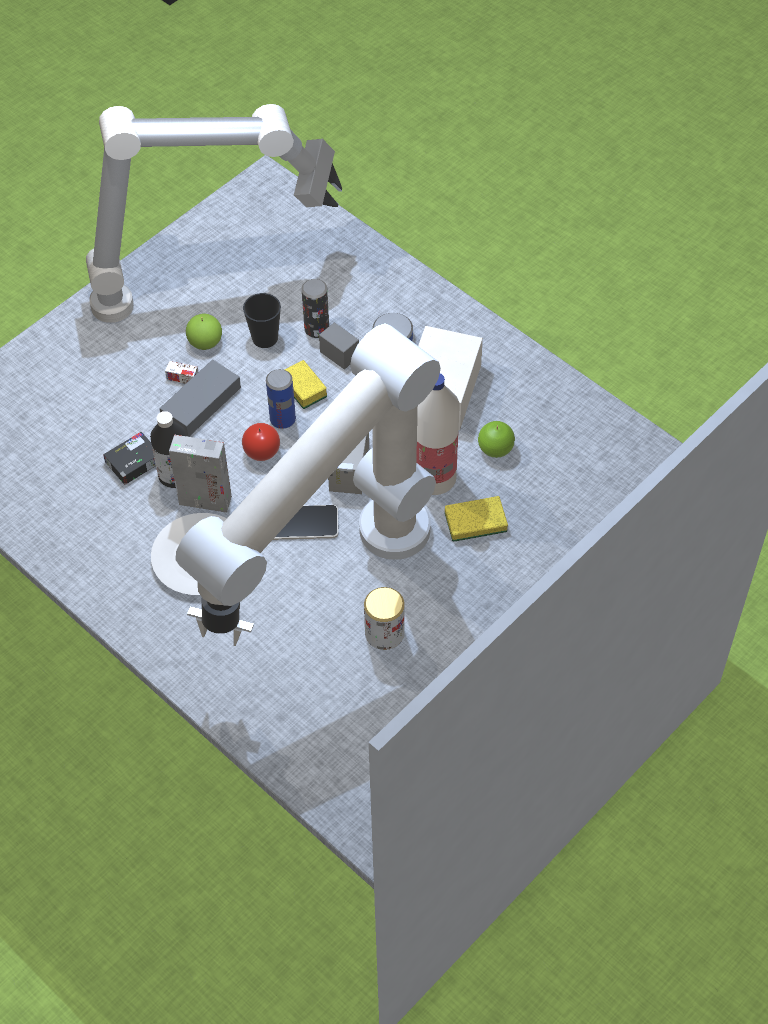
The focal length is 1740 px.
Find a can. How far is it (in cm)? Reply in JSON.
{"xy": [280, 398], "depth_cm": 343.4}
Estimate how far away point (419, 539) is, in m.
3.326
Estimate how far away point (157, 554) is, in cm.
333.8
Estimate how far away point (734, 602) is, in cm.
364.7
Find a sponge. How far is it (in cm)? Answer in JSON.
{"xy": [306, 385], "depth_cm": 354.3}
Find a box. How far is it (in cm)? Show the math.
Position in the image: (202, 396)
Opposite edges: (188, 382), (215, 411)
Span in the image = √((215 − 188)² + (411 − 382)²) = 40 px
Actual span ≈ 8.3 cm
Depth = focal length × actual span / span in the image = 1740 × 8.3 / 40 = 361.1 cm
